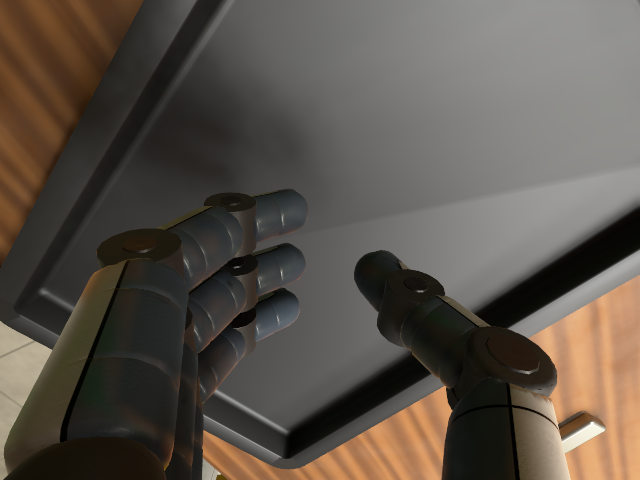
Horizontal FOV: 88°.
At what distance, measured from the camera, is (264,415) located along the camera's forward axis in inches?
13.38

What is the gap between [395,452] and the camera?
36.8 centimetres

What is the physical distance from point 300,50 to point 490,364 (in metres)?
0.18

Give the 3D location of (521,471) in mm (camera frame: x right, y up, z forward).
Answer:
(36, -42, 60)

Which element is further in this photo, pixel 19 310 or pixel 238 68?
pixel 19 310

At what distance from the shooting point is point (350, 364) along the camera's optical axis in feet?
0.98

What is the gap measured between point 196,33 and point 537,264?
26.7 centimetres

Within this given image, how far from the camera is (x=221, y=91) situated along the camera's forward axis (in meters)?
0.20

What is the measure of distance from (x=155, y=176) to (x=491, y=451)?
0.23 m

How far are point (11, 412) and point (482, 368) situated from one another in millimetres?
2600

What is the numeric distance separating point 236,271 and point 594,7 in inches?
8.67

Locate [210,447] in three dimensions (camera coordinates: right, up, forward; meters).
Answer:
(-0.125, -0.237, 0.378)

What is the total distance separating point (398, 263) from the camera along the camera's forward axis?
0.12m

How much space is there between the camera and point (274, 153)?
21.2cm

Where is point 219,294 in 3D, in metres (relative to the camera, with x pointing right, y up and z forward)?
(-0.031, -0.017, 0.102)

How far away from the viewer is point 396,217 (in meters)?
0.23

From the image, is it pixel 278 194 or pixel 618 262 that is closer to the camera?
pixel 278 194

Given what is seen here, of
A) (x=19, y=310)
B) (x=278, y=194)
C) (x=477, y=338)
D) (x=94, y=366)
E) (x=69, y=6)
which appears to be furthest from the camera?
(x=19, y=310)

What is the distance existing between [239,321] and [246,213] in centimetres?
4.5

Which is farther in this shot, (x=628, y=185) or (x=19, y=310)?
(x=19, y=310)

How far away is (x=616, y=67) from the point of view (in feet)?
0.60

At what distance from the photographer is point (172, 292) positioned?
0.07 meters

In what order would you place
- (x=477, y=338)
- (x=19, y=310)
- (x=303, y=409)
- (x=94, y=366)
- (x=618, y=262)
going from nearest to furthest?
(x=94, y=366), (x=477, y=338), (x=618, y=262), (x=19, y=310), (x=303, y=409)
